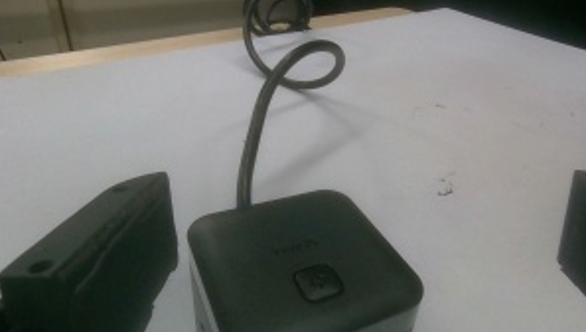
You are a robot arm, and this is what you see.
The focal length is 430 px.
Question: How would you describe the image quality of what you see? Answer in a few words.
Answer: Dim, grainy and slightly soft.

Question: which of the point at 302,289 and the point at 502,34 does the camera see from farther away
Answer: The point at 502,34

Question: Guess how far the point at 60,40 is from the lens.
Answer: 138.8 centimetres

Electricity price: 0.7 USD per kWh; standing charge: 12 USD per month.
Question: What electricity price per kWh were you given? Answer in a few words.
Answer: 0.7 USD per kWh

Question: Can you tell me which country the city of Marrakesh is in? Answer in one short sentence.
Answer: Marrakesh is in Morocco.

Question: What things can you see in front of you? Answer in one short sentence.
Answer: I can see a dark box-shaped device with a button on top and a curly cable, on a white surface between my black gripper fingers.

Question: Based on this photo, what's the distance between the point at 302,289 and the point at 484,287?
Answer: 12.2 centimetres

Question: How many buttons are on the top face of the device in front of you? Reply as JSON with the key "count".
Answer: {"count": 1}

